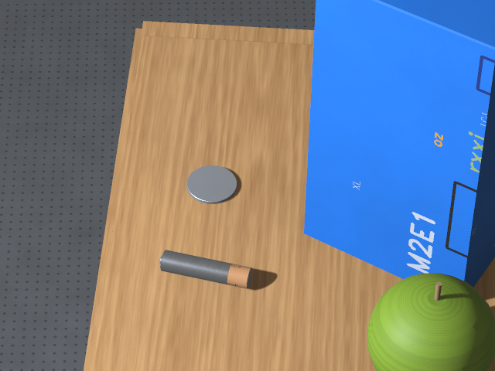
What distance is there between the battery at pixel x=206, y=269 and the coin at pixel x=212, y=185, in centimetres? 6.4 cm.
What is the true 3D distance from point x=462, y=283 to point x=144, y=168, in centimetres? 19.8 cm.
Please compute the straight-line distance between point x=261, y=28 and point x=415, y=264. Give it in centimetres. 20.0 cm.
how far away is the battery at pixel x=206, y=269 from the camera in this shot
Give it in centimetres. 98.1 cm.
